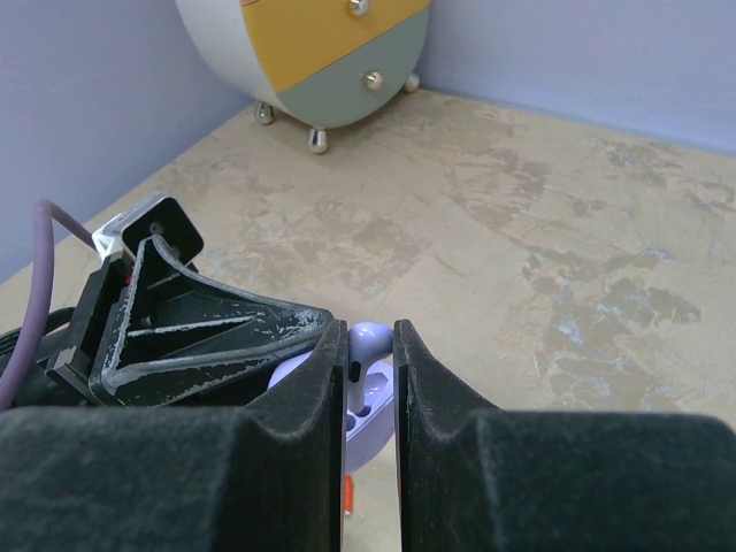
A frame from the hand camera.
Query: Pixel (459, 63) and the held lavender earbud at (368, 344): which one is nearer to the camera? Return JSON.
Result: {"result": "held lavender earbud at (368, 344)"}
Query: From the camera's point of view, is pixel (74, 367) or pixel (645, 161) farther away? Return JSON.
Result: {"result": "pixel (645, 161)"}
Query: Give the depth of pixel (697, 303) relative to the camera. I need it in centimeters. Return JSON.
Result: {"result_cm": 32.2}
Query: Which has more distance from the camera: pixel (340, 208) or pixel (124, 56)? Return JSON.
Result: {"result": "pixel (124, 56)"}
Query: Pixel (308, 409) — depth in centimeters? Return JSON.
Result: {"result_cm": 7.7}
